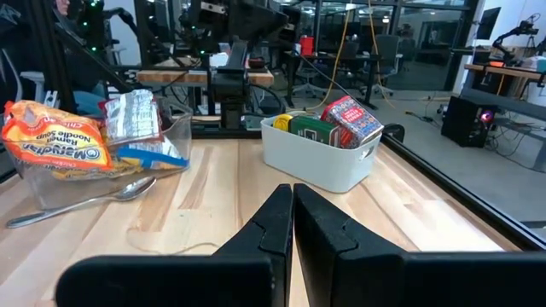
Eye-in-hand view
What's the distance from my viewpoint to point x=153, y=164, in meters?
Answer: 0.47 m
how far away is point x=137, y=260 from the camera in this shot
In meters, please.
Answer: 0.04 m
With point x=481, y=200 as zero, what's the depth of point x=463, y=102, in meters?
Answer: 2.58 m
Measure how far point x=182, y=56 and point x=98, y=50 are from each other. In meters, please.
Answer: 0.65 m
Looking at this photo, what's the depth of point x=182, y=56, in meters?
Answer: 2.17 m
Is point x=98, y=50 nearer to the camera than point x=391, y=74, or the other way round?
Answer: Point x=98, y=50
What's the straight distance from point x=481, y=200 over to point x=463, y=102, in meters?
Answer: 3.18 m
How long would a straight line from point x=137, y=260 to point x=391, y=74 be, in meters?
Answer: 5.26 m
